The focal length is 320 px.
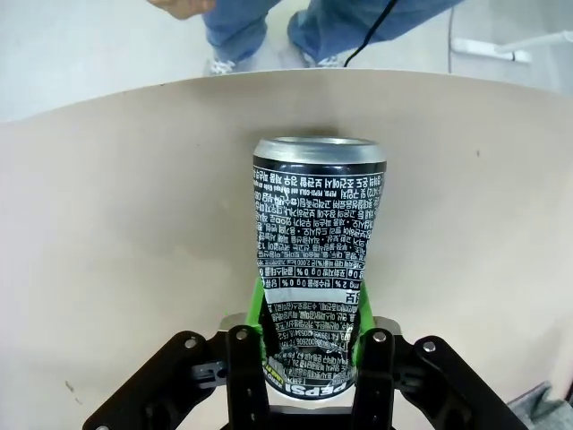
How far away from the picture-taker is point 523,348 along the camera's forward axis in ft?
0.739

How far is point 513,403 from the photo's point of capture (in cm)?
24.5

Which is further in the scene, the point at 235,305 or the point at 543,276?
the point at 543,276

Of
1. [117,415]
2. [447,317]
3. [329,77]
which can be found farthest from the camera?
[447,317]

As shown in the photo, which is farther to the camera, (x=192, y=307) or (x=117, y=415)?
(x=192, y=307)

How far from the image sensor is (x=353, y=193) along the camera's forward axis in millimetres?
105

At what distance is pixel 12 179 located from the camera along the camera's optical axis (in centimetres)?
11.5

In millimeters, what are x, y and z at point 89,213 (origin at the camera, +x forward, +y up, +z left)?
(131, 4, 87)

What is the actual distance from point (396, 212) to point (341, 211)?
61 mm

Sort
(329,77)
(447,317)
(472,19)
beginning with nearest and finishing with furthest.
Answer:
(329,77) < (447,317) < (472,19)

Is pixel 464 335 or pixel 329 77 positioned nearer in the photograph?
pixel 329 77

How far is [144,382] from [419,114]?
16.3 centimetres

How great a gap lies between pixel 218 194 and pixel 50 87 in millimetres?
1060

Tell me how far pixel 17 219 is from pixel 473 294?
263 mm

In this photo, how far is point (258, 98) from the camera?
134 millimetres

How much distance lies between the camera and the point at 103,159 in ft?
0.420

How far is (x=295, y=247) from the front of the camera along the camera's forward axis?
11.1 centimetres

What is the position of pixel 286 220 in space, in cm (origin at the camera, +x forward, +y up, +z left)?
(10.9, 0.0, -0.2)

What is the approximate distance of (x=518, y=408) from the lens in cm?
24.8

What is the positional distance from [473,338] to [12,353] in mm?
298

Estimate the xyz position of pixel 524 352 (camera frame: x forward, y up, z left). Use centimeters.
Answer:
(22.7, -12.2, -23.0)

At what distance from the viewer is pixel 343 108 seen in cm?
13.7

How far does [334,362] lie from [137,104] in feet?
0.442
